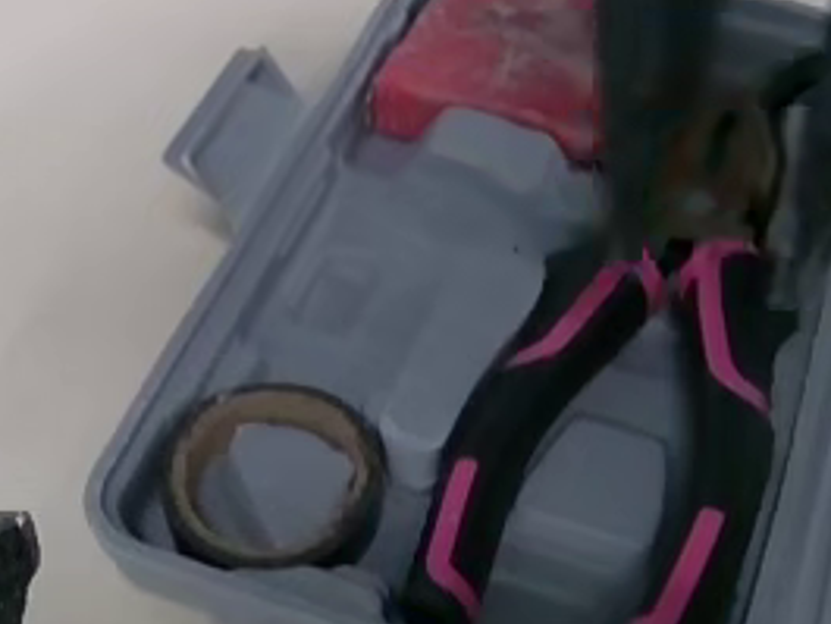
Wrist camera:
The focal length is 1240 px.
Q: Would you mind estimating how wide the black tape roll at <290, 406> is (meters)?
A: 0.042
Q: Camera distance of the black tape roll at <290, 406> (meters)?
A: 0.241
